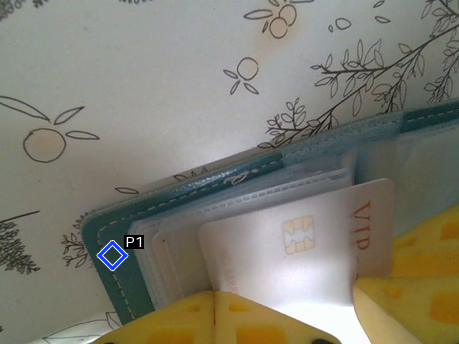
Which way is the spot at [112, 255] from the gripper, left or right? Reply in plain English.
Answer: Aligning the TCP with the spot at [112, 255] requires a shift to the left.
